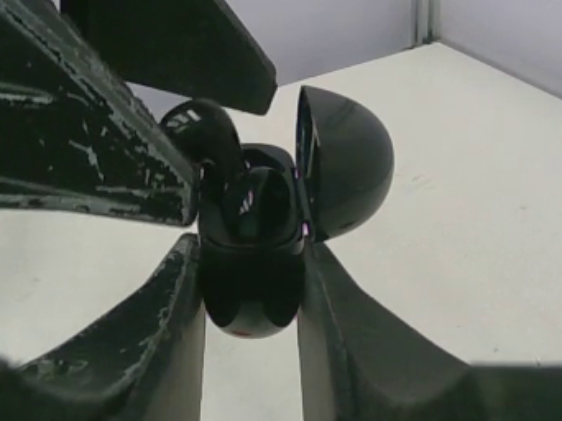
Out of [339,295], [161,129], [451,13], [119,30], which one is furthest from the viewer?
[451,13]

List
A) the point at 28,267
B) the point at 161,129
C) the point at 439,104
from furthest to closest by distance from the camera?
the point at 439,104 > the point at 28,267 > the point at 161,129

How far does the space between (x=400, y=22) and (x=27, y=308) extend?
0.65 meters

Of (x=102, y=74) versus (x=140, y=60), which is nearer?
(x=102, y=74)

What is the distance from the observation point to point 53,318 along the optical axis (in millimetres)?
490

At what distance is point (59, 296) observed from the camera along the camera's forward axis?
0.51m

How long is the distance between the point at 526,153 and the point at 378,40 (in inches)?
13.97

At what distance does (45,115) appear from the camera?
0.12 metres

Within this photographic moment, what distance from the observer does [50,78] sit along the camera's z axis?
0.397 feet

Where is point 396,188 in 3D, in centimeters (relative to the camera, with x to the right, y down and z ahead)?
(10.7, -2.1, 59.6)

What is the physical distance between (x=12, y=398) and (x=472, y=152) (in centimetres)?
63.7

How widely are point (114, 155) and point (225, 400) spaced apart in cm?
31.8

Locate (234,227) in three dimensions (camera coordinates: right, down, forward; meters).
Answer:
(-0.009, 0.003, 0.116)

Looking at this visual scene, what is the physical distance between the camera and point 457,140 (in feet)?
2.15

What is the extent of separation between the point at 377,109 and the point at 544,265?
0.956 feet

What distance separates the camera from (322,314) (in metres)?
0.10

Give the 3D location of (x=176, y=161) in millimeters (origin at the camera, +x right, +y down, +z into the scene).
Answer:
(-21, -10, 129)

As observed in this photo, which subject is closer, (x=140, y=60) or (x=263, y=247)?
(x=263, y=247)

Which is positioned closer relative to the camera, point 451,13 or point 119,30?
point 119,30

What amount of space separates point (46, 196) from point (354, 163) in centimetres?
6.4

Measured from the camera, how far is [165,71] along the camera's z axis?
20.6cm

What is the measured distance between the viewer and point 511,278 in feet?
1.60

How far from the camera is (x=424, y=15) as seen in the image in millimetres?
897
